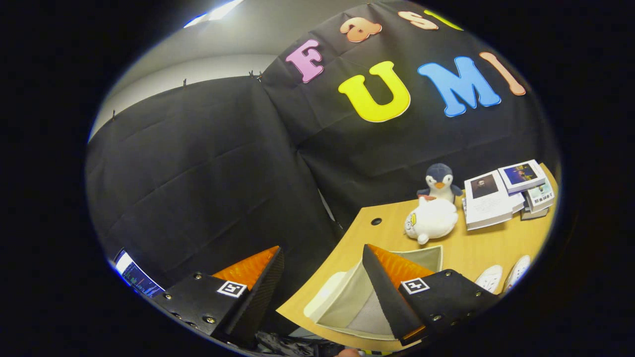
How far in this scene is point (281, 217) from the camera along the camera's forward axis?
2.948 ft

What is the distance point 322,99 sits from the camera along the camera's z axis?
812 mm

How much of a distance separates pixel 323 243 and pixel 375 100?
1042 mm

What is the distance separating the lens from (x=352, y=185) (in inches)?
39.02

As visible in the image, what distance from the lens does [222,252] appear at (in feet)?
2.09

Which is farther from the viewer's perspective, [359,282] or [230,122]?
[230,122]

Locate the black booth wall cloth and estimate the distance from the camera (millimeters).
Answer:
(199, 163), 638 millimeters

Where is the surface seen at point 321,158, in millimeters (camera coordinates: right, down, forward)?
(-5, -189, 1023)

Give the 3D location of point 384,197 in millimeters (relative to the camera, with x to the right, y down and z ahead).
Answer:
(367, 83, 904)

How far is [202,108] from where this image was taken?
0.65 meters

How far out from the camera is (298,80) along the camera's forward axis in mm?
816

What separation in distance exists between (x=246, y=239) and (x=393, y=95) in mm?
1100

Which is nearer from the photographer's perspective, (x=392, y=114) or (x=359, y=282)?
(x=359, y=282)

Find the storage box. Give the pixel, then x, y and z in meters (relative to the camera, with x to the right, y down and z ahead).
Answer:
[347,302], at (0.055, 0.301, 0.266)

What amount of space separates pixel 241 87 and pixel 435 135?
1226 mm

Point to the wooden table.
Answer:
(488, 246)

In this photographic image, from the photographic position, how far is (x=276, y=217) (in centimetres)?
87.9

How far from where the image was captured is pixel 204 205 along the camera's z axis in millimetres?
630

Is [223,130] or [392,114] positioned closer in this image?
[392,114]

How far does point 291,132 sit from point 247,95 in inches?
17.67
